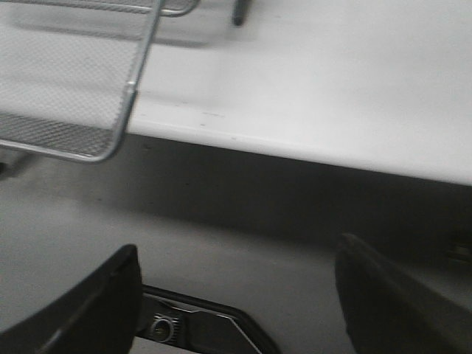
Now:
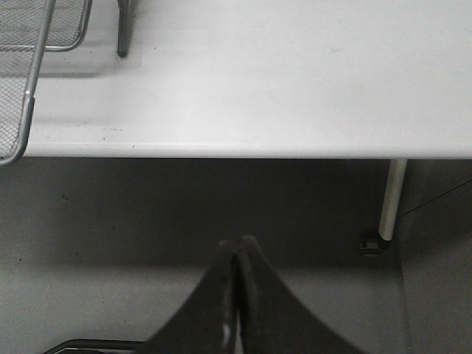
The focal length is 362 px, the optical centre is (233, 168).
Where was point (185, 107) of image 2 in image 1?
[304, 99]
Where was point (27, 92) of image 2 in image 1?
[131, 82]
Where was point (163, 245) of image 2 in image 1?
[232, 211]
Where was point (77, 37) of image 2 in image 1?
[192, 1]
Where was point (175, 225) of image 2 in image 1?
[247, 192]
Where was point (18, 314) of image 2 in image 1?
[91, 248]
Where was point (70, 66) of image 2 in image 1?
[176, 31]
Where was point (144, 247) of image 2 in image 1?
[213, 208]
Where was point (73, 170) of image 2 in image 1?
hidden
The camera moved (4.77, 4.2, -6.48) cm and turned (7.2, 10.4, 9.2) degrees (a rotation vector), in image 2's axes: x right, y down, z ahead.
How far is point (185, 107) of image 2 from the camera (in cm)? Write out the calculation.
In image 1: (304, 99)
Lens distortion: small
Corrected for the turn = (304, 99) rotated by (-7.2, -10.4, -9.2) degrees = (229, 141)
Parallax in x = 229 − 185 = 44 px
Pixels from centre = 229 − 233 = -4 px
Depth = (focal length × move right − pixels from centre × move ahead) ÷ parallax = (362 × 4.77 − (-4) × (-6.48)) ÷ 44 = (1726.74 − 25.92) ÷ 44 = 1700.82 ÷ 44 = 38.7 cm
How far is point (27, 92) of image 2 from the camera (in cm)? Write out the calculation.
In image 1: (131, 82)
Lens distortion: small
Corrected for the turn = (131, 82) rotated by (-7.2, -10.4, -9.2) degrees = (49, 148)
Parallax in y = 148 − 92 = 56 px
Pixels from centre = 148 − 168 = -20 px
Depth = (focal length × move down − pixels from centre × move ahead) ÷ parallax = (362 × 4.2 − (-20) × (-6.48)) ÷ 56 = (1520.4 − 129.6) ÷ 56 = 1390.8 ÷ 56 = 24.8 cm
